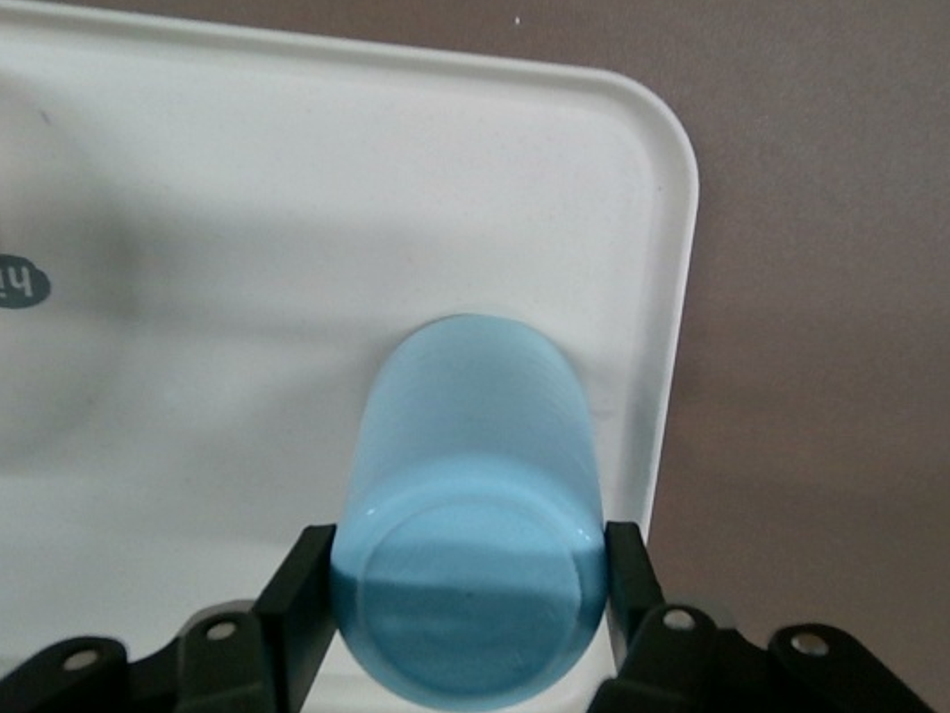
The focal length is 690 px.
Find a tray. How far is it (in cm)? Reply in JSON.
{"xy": [234, 209], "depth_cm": 20.2}
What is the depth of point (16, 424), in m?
0.208
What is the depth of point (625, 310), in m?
0.214
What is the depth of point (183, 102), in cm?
19.7
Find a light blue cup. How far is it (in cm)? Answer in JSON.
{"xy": [468, 553], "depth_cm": 13.4}
